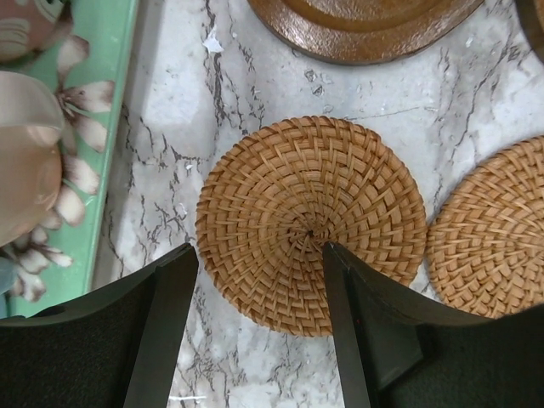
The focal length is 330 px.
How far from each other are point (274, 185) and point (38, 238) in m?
0.130

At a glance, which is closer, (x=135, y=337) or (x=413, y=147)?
(x=135, y=337)

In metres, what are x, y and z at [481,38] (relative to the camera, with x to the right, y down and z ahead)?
(0.083, -0.068, 0.132)

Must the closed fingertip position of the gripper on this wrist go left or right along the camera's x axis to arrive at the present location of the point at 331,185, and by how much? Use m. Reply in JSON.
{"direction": "right", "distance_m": 0.032}

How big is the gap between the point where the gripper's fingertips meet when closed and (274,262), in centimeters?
1.7

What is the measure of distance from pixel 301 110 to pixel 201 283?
10.1 centimetres

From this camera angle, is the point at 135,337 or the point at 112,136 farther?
the point at 112,136

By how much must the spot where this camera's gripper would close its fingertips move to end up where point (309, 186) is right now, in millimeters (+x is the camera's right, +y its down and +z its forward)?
(23, -28, 2)

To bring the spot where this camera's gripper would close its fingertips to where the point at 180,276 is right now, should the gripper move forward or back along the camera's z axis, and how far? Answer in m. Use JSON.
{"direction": "back", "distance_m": 0.026}

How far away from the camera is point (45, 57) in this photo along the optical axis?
15.1cm

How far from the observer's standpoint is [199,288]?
0.176 meters

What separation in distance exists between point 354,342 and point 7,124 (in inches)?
4.40

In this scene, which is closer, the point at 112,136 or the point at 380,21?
the point at 380,21

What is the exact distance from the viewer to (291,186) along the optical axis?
0.499ft

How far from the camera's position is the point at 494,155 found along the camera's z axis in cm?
14.1

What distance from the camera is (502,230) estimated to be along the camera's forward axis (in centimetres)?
14.4

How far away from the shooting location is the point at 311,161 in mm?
148

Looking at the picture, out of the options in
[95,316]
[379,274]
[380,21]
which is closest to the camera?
[95,316]

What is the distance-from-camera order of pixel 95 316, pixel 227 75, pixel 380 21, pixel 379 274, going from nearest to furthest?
pixel 95 316
pixel 379 274
pixel 380 21
pixel 227 75

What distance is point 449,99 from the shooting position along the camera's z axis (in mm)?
139

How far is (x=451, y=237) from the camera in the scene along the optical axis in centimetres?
14.9

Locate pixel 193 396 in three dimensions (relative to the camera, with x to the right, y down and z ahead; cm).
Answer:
(-4.8, 11.1, 19.5)

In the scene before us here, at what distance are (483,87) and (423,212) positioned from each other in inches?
2.25

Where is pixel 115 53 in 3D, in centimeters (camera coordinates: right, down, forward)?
(-7.2, -7.0, 14.8)

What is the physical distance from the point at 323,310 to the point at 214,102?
11.2cm

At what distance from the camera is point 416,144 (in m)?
0.145

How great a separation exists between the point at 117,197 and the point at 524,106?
7.48 inches
